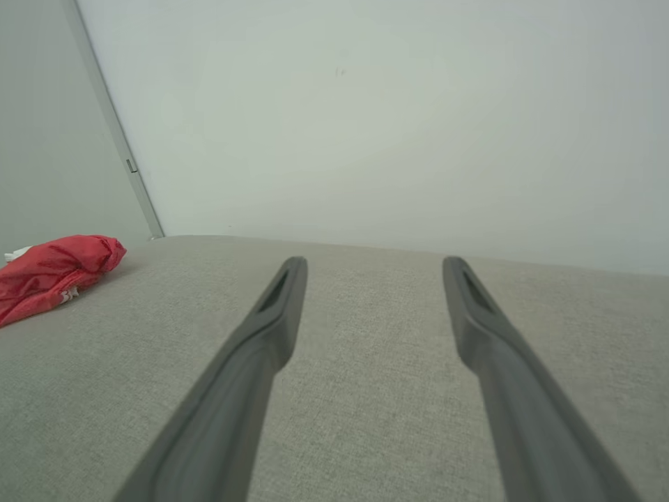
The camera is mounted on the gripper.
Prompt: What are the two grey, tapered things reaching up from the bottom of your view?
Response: My gripper's fingers

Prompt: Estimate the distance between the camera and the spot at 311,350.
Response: 12.0 in

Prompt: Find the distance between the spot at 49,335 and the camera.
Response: 15.8 in

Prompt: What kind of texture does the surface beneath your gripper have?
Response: A fine, woven-looking texture

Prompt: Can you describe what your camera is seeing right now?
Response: I see a flat, grey fabric-like surface with pale, plain walls behind it. A crumpled red item lies at the left edge, and my two grey gripper fingers reach in from the bottom. The space between the fingers is empty.

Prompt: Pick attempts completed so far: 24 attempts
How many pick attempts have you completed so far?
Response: 24 attempts

